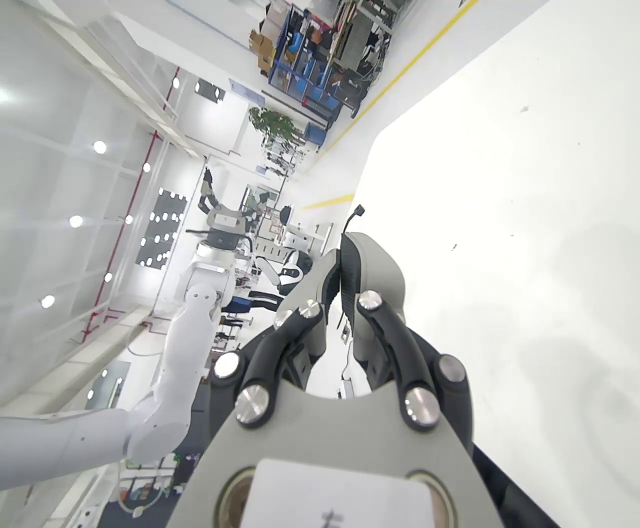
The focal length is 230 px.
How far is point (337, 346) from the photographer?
6.080 feet

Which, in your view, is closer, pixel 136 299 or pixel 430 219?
pixel 430 219

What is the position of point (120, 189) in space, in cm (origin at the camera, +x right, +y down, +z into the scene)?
(-563.7, -147.7, 574.0)

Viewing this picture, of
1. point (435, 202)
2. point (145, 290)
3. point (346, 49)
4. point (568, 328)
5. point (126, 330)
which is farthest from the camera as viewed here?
point (145, 290)

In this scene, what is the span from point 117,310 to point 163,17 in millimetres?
6820

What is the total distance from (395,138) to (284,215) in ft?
7.32

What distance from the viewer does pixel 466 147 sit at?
37.8 cm

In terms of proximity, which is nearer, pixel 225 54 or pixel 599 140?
pixel 599 140

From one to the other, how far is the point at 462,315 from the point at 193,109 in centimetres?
806.7

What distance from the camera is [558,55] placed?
0.28m

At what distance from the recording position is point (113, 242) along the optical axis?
595.2 centimetres

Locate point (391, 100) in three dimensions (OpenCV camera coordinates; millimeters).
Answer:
(574, -1620, 2449)

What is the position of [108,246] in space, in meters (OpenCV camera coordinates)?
(-6.066, -0.010, 5.868)

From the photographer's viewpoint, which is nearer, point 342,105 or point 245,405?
point 245,405

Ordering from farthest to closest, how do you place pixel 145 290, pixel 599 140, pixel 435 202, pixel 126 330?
pixel 145 290, pixel 126 330, pixel 435 202, pixel 599 140

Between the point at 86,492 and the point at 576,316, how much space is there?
644.8 cm

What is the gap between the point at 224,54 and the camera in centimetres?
378.9

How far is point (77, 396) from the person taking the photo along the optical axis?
4526mm

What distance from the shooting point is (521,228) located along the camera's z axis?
0.26m

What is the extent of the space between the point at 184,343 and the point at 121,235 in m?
7.95

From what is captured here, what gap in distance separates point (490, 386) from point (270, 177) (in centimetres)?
730.5

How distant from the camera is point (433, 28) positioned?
2078mm

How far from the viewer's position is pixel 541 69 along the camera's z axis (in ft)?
0.98
